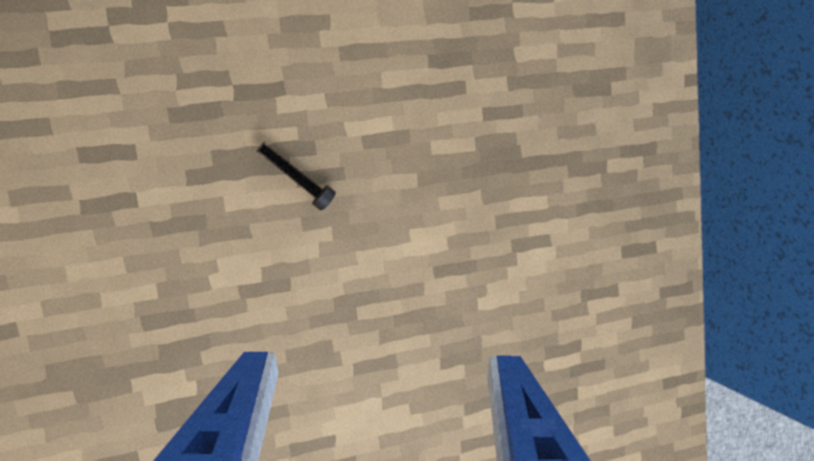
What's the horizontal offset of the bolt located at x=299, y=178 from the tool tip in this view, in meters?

Roughly 0.062 meters to the left.

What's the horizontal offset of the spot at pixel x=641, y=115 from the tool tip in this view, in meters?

Roughly 0.168 meters to the right.

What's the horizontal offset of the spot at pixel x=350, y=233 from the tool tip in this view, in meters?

Roughly 0.034 meters to the left.

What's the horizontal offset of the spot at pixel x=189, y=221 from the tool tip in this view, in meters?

Roughly 0.127 meters to the left.

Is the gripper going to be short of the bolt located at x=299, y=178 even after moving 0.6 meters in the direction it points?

no

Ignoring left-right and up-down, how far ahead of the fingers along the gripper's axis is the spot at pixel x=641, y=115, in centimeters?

Looks like 32.5 centimeters.

